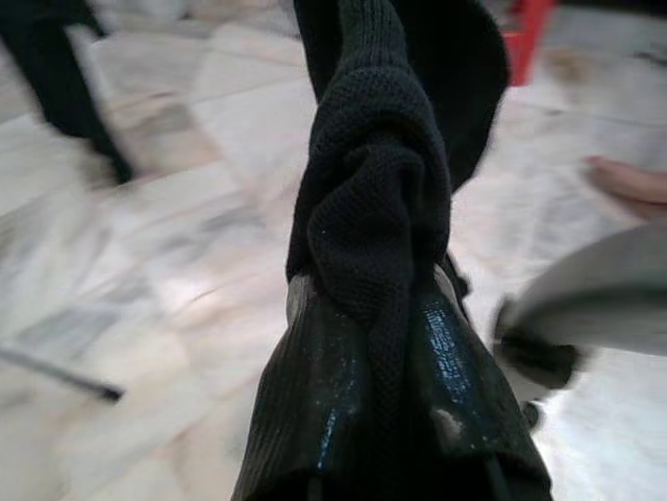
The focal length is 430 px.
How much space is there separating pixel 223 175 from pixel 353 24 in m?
0.972

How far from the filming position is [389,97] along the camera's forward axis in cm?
7.0

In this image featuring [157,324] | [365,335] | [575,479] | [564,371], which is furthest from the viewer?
[157,324]

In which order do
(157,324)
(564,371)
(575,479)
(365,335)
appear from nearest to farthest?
(365,335) → (564,371) → (575,479) → (157,324)

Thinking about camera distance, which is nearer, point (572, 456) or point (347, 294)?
point (347, 294)

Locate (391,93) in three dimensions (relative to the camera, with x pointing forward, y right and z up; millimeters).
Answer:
(70, 9, 26)

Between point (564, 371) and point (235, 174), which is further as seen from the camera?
point (235, 174)

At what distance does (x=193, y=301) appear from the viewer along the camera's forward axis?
85.6 cm

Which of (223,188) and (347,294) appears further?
(223,188)

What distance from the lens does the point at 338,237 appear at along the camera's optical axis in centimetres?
6.8

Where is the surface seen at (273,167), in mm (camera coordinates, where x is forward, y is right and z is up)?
(1015, -158, 197)

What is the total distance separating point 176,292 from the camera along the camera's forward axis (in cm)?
86.3

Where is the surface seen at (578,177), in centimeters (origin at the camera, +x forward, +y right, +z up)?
(99.0, 56.2, 16.8)

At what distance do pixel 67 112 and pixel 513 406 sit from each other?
1053mm

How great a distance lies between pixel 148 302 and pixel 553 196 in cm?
91.5

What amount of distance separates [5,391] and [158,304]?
12.39 inches

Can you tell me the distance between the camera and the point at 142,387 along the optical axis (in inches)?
30.91

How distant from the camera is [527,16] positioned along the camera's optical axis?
1015mm

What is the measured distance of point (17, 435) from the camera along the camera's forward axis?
2.522 ft

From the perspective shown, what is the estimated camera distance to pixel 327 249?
0.067 metres

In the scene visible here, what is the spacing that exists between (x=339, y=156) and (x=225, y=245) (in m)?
0.876

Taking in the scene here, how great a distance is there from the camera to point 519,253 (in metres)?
0.900

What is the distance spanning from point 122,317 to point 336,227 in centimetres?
89.9
